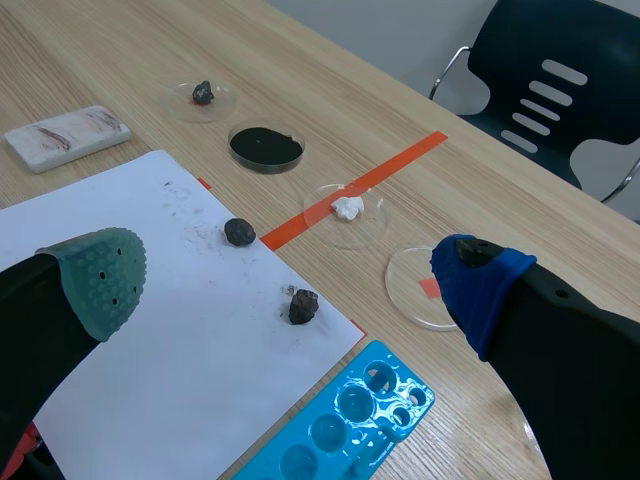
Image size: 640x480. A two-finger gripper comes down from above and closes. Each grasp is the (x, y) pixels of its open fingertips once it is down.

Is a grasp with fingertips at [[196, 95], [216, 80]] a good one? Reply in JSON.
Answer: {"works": false, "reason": "finger_hits_object"}

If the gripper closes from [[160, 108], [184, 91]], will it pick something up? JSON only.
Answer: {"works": false, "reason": "misses"}

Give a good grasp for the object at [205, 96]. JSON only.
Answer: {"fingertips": [[189, 92], [217, 102]]}

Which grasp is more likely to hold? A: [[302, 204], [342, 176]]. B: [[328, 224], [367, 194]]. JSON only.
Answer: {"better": "B", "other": "misses"}

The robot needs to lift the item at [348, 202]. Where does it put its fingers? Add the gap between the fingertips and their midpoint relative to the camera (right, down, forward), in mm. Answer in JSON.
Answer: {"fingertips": [[332, 230], [364, 190]], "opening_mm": 74, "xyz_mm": [24, -30, 416]}

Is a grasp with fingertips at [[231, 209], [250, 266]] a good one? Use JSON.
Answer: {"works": true}

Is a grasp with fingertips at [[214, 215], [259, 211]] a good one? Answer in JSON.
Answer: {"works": false, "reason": "misses"}

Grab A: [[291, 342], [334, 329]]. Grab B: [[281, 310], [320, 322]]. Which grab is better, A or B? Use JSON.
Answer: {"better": "B", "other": "misses"}

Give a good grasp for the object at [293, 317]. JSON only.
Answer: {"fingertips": [[277, 306], [327, 313]]}

